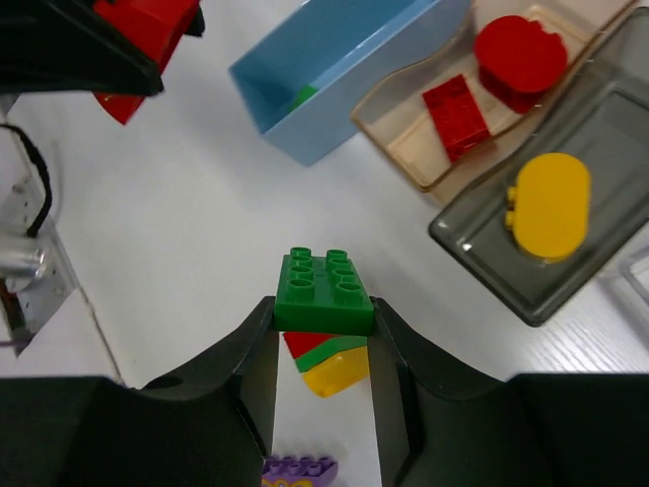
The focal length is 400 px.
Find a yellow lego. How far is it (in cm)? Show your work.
Location: (546, 218)
Edges: (544, 258), (551, 153)
Apparent size = √((551 - 544)² + (258 - 153)²) = 105 px
Real size ≈ 6.4 cm
Depth = focal length · real size / apparent size = 400 · 6.4 / 105 = 24.4 cm
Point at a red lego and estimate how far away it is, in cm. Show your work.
Location: (460, 126)
Edges: (436, 128), (477, 108)
Apparent size = √((477 - 436)² + (128 - 108)²) = 46 px
Real size ≈ 3.0 cm
Depth = focal length · real size / apparent size = 400 · 3.0 / 46 = 26.1 cm
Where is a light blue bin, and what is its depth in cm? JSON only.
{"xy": [337, 46], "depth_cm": 33.1}
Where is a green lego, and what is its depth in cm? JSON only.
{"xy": [322, 298], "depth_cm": 13.3}
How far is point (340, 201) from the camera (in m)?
0.331
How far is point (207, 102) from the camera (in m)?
0.413
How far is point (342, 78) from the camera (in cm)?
26.6
